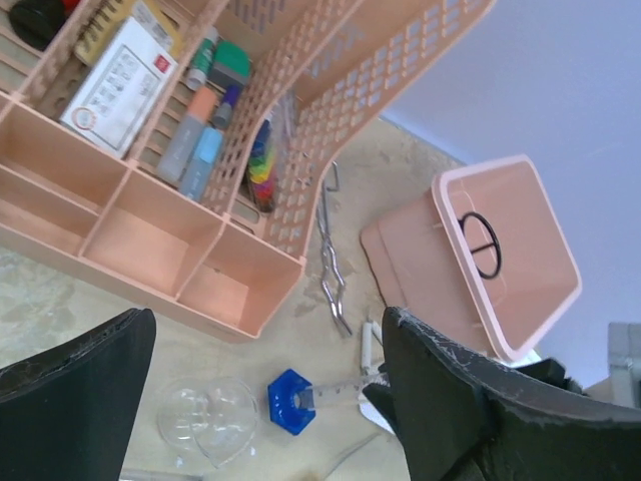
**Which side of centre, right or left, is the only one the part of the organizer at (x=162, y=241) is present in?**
left

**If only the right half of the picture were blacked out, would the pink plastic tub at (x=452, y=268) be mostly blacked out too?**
yes

